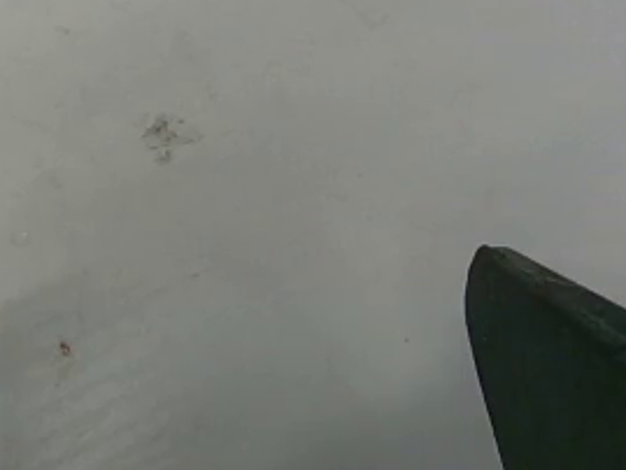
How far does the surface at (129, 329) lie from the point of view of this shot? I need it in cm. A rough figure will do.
19 cm

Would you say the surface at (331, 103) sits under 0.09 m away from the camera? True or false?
false

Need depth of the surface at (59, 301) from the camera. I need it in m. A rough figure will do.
0.19 m

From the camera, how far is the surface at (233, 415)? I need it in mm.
189 mm

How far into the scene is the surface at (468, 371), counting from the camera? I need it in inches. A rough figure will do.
8 in

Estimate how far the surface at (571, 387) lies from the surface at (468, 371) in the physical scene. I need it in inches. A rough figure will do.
3 in

